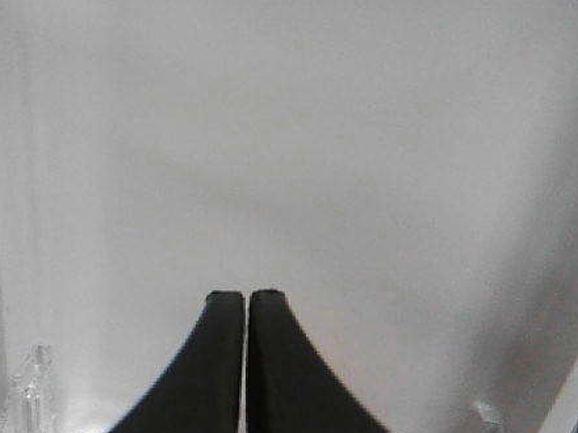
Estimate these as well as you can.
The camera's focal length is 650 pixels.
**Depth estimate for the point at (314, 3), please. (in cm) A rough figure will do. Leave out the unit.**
28

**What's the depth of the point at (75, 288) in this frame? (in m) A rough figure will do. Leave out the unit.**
0.36

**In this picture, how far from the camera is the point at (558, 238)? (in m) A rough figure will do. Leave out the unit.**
0.33

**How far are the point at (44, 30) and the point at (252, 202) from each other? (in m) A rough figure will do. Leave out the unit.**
0.13

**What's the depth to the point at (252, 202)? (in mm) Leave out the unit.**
334

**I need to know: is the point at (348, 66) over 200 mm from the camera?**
yes

